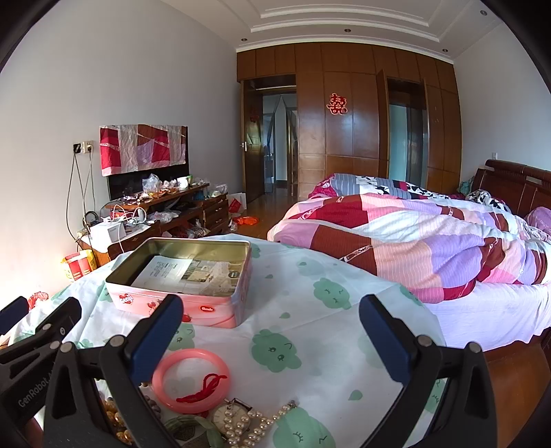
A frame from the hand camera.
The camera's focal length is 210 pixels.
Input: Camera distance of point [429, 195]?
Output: ~1.40 meters
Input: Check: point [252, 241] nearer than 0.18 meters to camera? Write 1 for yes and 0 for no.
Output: 0
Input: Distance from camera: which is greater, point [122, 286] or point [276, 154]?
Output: point [276, 154]
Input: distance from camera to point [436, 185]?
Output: ~2.24 meters
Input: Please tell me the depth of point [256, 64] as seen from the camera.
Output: ~2.57 meters
